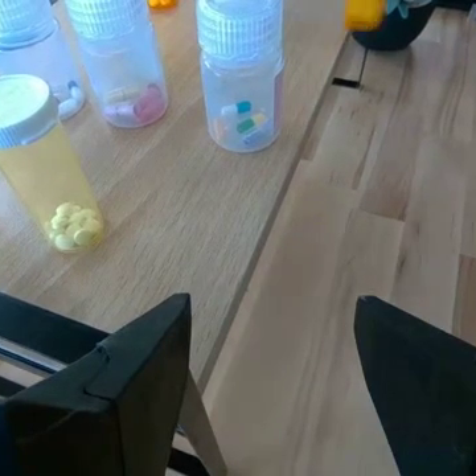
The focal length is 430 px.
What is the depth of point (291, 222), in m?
0.355
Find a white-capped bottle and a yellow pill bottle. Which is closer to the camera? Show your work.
White-capped bottle: at (111, 24), depth ≈ 16.5 cm
Yellow pill bottle: at (8, 119), depth ≈ 11.6 cm
Comparison: 11.6 < 16.5
Closer to the camera: yellow pill bottle
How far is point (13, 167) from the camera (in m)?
0.130
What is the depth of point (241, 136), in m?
0.188
